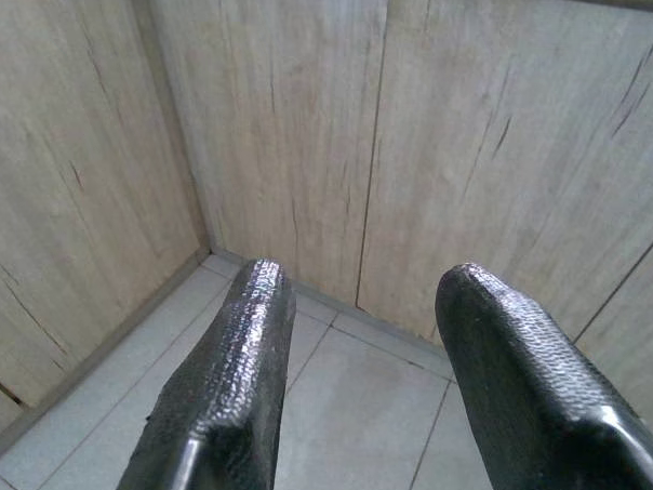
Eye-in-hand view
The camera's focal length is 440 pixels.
Prompt: Q: distance between the spot at pixel [441, 184] and the spot at pixel [471, 378], in m?
Response: 0.585

Prompt: Q: distance between the spot at pixel [604, 285] and the spot at pixel [435, 425], in m?
Response: 0.393

Prompt: Q: distance between the spot at pixel [537, 228] and the spot at pixel [431, 370], in m?
Response: 0.399

Prompt: What's the camera depth reading for the spot at pixel [604, 285], in m?
Response: 0.620

Prompt: Quick one: depth of the spot at pixel [435, 425], in m?
Response: 0.819

Prompt: Distance of the spot at pixel [471, 378] from the lens, in m?
Response: 0.085

